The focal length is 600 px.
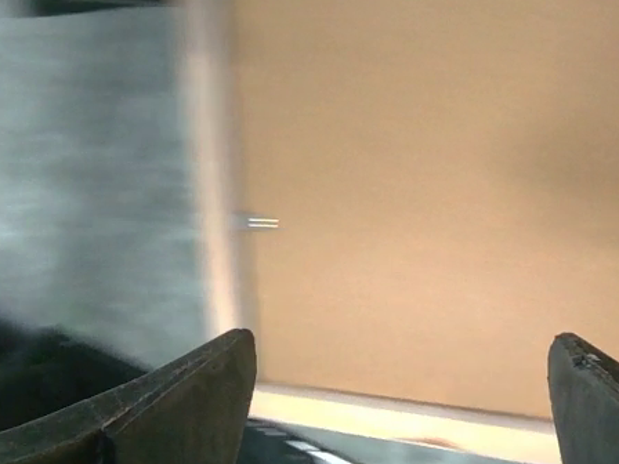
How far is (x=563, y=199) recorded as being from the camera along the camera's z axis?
0.758 feet

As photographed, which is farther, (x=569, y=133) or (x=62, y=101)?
(x=62, y=101)

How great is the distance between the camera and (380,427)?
11.67 inches

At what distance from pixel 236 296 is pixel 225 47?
0.420ft

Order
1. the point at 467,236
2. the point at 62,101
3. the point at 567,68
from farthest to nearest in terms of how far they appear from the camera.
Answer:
1. the point at 62,101
2. the point at 467,236
3. the point at 567,68

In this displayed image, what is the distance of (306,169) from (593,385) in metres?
0.21

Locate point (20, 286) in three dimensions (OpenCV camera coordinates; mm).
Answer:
(-191, 38, 443)

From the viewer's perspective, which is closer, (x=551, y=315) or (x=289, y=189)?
(x=551, y=315)

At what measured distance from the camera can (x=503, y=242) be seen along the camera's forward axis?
24.7 centimetres

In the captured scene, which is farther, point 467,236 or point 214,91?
point 214,91

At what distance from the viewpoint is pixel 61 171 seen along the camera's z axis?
40.0 centimetres

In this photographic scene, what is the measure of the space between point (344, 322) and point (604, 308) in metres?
0.13

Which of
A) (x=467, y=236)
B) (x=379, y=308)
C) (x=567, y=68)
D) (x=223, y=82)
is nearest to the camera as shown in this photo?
(x=567, y=68)

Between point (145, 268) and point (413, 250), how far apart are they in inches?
6.85

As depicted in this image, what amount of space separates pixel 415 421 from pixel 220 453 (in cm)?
17.5

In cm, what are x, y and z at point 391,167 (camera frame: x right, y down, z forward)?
(3.8, -2.9, 27.3)

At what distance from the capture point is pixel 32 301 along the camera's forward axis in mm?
438

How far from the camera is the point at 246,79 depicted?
312 mm

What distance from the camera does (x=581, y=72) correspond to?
221 millimetres

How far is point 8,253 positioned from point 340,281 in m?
0.26

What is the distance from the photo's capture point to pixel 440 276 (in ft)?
0.87

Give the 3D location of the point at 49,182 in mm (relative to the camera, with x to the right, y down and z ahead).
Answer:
(-157, -29, 409)

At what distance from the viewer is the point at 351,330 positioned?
0.976ft
